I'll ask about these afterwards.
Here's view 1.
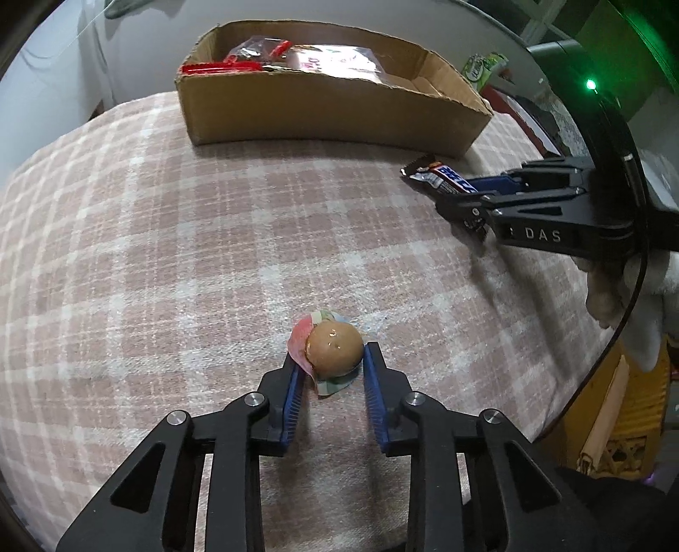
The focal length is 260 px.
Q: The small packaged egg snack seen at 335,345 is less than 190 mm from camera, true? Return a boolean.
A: True
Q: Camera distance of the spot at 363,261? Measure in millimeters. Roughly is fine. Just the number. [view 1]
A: 153
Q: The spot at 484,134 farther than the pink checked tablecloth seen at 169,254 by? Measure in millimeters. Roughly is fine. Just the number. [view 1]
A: 133
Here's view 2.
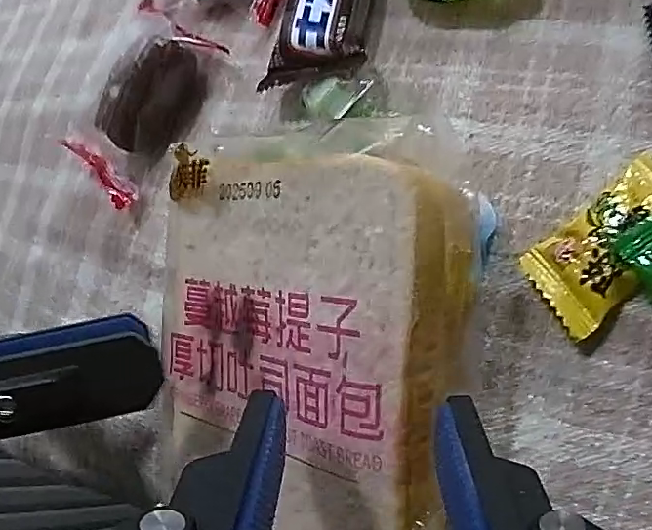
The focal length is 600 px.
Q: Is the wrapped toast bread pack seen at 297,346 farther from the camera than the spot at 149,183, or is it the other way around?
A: spot at 149,183
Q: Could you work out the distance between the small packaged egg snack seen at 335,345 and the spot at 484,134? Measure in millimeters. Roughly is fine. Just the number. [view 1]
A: 335
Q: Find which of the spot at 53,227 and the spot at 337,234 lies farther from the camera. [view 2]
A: spot at 53,227
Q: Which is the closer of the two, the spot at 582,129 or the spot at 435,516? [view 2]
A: spot at 435,516
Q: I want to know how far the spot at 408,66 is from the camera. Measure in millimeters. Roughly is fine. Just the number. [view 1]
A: 243
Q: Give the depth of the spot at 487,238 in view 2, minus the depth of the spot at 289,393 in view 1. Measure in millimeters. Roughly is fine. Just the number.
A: 75
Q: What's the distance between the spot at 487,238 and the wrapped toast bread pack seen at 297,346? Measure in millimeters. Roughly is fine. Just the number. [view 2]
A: 63
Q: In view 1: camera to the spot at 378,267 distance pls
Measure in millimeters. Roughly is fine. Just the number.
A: 154
